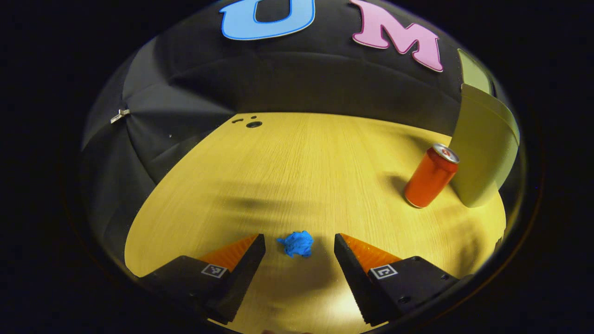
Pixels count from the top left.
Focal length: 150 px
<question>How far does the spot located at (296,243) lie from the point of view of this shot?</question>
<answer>Approx. 14.6 centimetres</answer>
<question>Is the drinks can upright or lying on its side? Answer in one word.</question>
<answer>Upright</answer>
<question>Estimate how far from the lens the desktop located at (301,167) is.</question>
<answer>Approx. 27.3 centimetres</answer>
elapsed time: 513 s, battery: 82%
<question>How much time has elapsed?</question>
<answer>The elapsed time is 513 seconds.</answer>
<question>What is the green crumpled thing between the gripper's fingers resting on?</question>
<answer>The crumpled thing is blue, not green, and it rests on the wooden table.</answer>
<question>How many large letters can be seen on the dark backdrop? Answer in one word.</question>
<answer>Two</answer>
